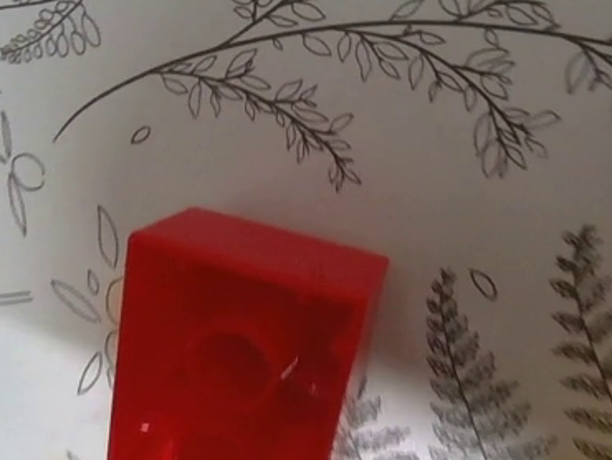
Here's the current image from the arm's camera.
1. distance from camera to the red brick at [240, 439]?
The camera is 87 millimeters from the red brick at [240, 439].
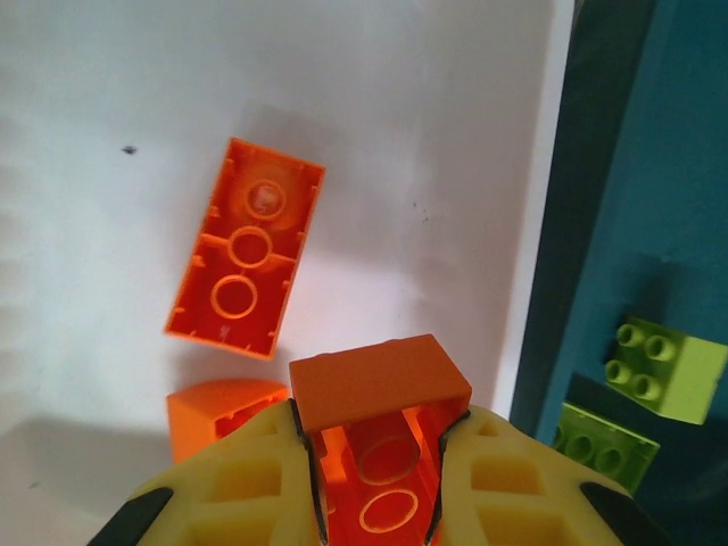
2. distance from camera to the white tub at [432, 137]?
The camera is 160 millimeters from the white tub at [432, 137].
